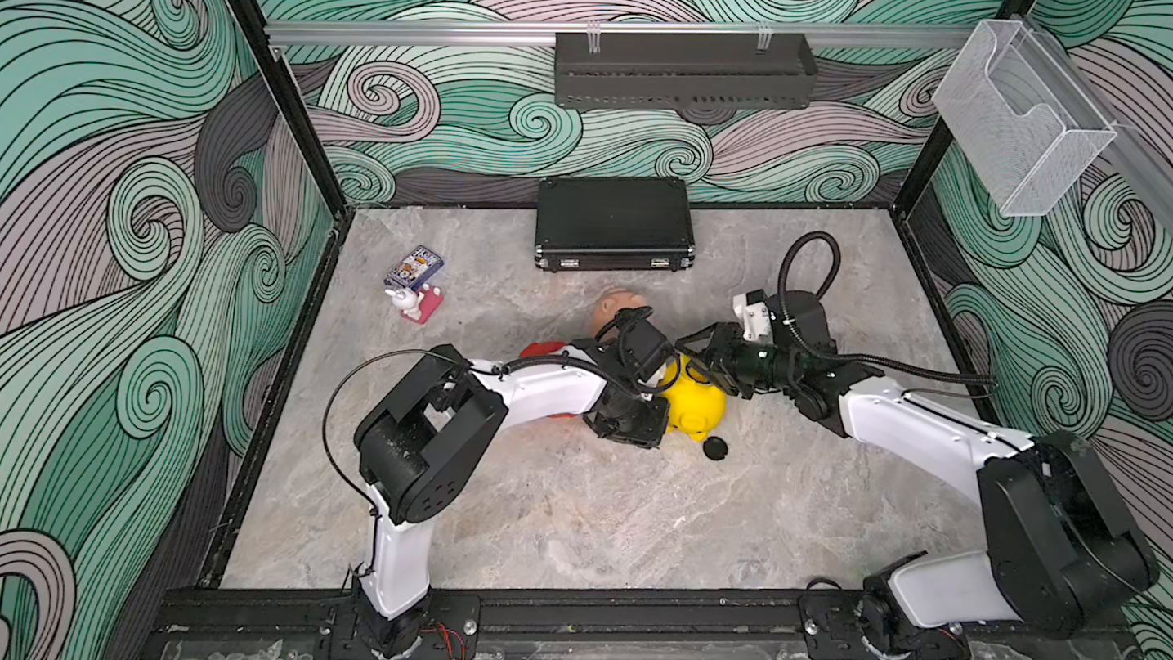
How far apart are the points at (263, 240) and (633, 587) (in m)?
0.804
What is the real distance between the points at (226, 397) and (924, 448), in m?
0.939
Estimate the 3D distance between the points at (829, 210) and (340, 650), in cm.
112.3
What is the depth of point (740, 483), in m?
0.872
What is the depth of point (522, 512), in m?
0.845
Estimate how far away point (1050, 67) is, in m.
0.837
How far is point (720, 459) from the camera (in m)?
0.893
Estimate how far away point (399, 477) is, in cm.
49.1
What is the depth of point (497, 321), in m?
1.059
